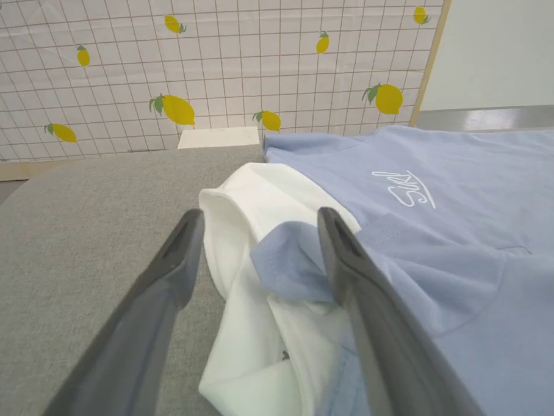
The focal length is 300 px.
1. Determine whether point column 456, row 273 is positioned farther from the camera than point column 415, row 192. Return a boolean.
False
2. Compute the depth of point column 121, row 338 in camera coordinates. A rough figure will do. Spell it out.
Six centimetres.
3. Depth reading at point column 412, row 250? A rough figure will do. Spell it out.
Twenty-two centimetres.
